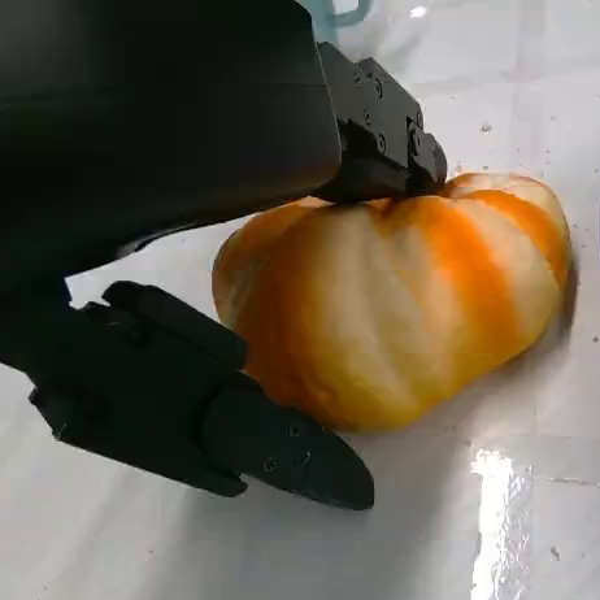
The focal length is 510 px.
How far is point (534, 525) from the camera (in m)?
0.118
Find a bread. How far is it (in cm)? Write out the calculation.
Location: (403, 305)
Edges: (381, 199), (417, 419)
Apparent span = sqrt((417 - 381)^2 + (419 - 199)^2) = 223 px
Real span ≈ 5.7 cm
Depth = focal length * real span / apparent span = 510 * 5.7 / 223 = 13.0 cm
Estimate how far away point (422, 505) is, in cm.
12.9
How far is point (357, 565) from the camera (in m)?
0.125
